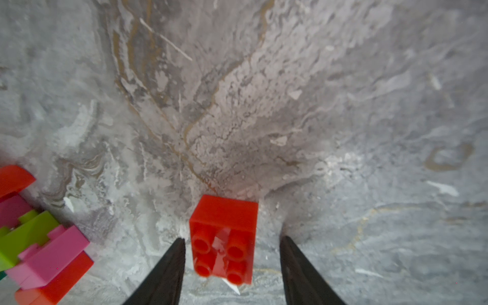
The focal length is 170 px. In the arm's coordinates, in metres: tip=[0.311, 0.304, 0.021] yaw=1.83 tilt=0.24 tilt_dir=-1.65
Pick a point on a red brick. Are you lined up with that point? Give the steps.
Red brick: at (224, 219)
Going straight down, the gripper lands at: (235, 247)
Offset right in the image ≈ -0.004 m
Offset up in the image ≈ 0.023 m
Image right, in the arm's axes = (cos(yaw), sin(yaw)) = (cos(1.83), sin(1.83)) = (-0.256, 0.967)
Image up, in the arm's axes = (-sin(yaw), cos(yaw)) = (-0.967, -0.256)
Move = offset right · image right + offset up · image up = -0.004 · (-0.256, 0.967) + 0.023 · (-0.967, -0.256) = (-0.021, -0.010) m
New position = tip + move = (0.311, 0.304) + (-0.021, -0.010) = (0.290, 0.294) m
Distance to move = √((-0.021)² + (-0.010)²) = 0.023 m
Lined up (within 0.02 m)? 0.023 ≥ 0.02, so no
